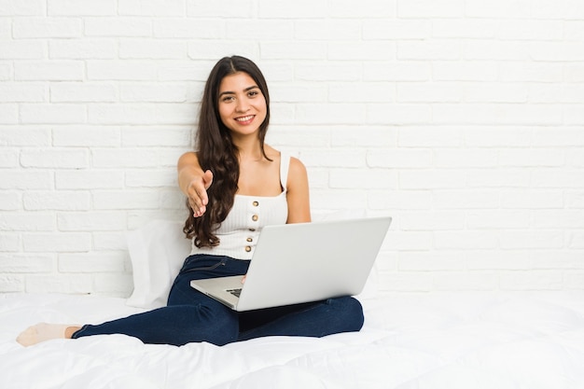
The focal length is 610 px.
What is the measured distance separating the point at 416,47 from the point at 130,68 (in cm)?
106

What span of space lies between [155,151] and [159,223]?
10.7 inches

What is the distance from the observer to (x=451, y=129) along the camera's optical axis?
2309 millimetres

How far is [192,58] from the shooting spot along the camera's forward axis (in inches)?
87.7

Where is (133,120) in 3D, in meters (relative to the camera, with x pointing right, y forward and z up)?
(-0.58, 2.24, 0.27)

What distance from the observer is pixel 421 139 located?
230cm

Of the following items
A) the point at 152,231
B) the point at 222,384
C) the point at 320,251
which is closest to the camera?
the point at 222,384

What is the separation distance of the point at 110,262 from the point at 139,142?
1.52 ft

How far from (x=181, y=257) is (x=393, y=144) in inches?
34.9

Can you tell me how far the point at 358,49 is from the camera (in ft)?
7.42

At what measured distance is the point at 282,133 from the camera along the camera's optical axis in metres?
2.28

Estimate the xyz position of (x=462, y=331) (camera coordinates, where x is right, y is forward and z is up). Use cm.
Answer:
(44, 156, -35)

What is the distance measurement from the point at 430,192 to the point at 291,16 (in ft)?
2.76

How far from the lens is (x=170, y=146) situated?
2252 millimetres

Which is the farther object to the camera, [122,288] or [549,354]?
[122,288]

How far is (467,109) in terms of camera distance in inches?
90.8

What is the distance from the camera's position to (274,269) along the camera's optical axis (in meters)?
1.47

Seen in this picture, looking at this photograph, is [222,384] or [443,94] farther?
[443,94]

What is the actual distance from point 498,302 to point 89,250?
1.46m

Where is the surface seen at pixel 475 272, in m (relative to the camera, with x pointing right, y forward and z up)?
(0.71, 2.37, -0.30)

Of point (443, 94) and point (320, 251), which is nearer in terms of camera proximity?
point (320, 251)

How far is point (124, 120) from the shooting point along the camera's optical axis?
2234 mm

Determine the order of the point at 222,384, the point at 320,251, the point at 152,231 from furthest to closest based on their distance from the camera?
1. the point at 152,231
2. the point at 320,251
3. the point at 222,384
